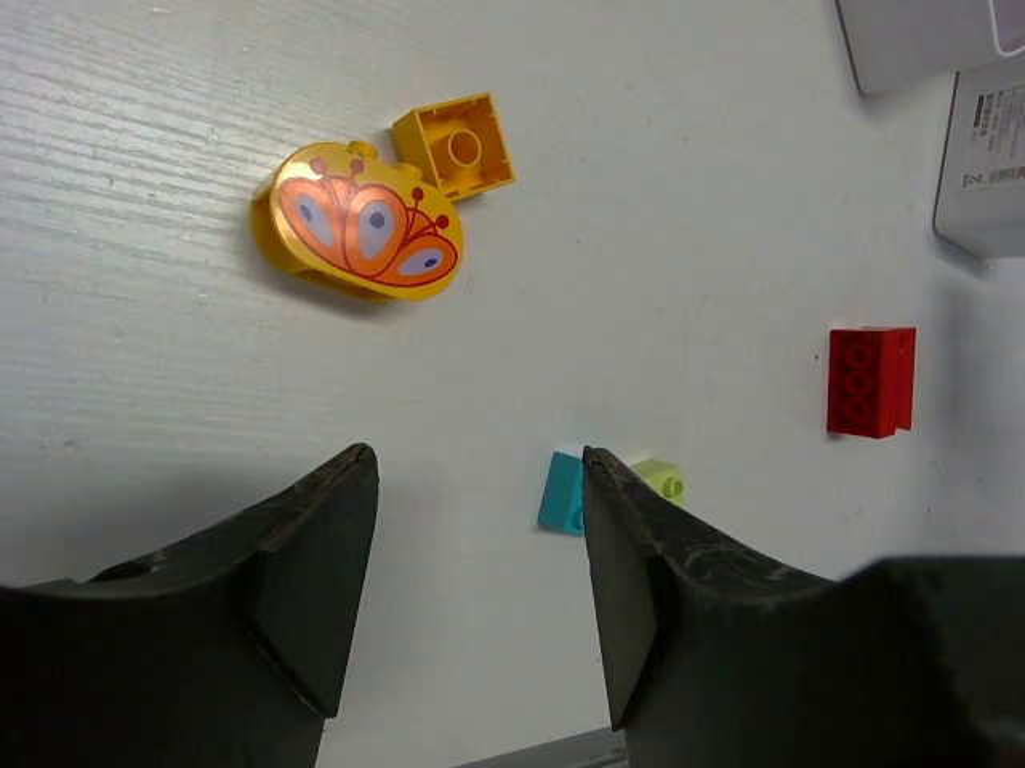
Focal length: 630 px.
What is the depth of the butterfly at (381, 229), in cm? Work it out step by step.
Real size ≈ 5.9 cm
Endpoints: (281, 183), (457, 264)
Size in the image = √((457 − 281)² + (264 − 183)²) = 194 px
Depth = focal length × real size / size in the image = 630 × 5.9 / 194 = 19.2 cm
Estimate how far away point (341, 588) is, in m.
0.116
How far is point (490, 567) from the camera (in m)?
0.265
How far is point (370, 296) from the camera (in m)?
0.217
